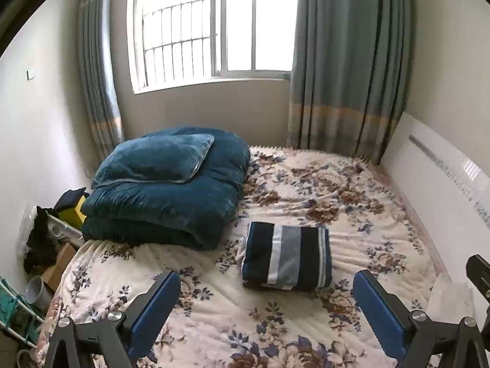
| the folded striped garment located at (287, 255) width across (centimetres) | 29.9 |
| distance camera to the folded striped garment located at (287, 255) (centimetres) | 67.8 |
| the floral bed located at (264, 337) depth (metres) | 0.582 |
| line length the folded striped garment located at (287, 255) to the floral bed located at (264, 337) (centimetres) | 28.1 |
